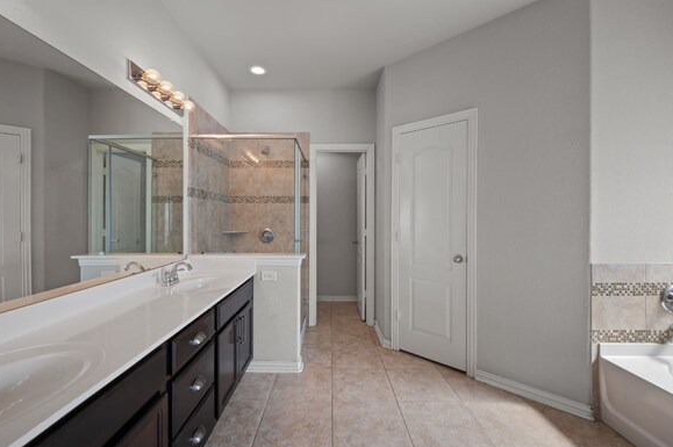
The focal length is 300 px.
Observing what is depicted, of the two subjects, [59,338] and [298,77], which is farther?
[298,77]

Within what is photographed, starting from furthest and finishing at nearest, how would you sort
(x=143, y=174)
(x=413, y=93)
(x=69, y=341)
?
(x=413, y=93), (x=143, y=174), (x=69, y=341)

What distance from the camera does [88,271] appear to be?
4.43 feet

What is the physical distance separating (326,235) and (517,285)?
2.75m

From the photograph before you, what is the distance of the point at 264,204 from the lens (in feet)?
10.7

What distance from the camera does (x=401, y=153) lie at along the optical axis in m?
2.75

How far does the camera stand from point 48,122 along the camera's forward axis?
43.7 inches

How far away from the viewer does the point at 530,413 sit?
1935mm

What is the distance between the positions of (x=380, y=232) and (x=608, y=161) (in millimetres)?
1777

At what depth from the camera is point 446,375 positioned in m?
2.38

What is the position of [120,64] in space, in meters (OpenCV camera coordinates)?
(-1.16, -0.85, 1.58)

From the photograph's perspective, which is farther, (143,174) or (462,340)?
(462,340)

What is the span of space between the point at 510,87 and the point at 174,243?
8.54 ft

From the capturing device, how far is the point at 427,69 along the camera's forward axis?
2.58m

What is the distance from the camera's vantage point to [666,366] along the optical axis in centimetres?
179

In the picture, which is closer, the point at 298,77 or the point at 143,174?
the point at 143,174

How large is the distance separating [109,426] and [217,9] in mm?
2375

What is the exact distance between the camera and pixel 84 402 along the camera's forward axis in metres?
0.73

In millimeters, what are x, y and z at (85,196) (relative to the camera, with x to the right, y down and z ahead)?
(-1103, -118, 1299)

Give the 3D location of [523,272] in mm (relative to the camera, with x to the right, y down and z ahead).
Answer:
(1266, 331, 2105)

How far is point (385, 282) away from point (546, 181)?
1.55 meters

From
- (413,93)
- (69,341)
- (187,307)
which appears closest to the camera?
(69,341)

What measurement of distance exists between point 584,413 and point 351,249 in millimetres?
2979
